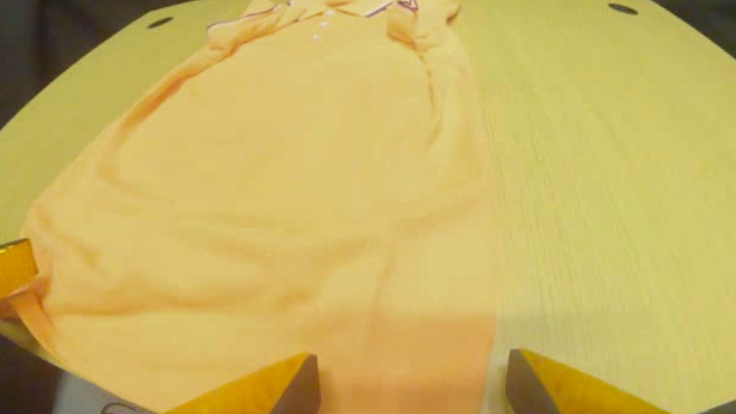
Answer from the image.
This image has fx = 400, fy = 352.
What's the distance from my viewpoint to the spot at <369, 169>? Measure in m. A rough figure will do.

About 0.24 m.

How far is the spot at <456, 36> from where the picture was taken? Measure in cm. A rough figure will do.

The spot at <456, 36> sits about 37 cm away.

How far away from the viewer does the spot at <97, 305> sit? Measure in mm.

176 mm.

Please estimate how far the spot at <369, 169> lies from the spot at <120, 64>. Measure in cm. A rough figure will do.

About 48 cm, straight-line.

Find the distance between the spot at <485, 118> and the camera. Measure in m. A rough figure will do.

About 0.26 m from the camera.

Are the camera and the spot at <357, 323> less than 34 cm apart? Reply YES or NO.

YES

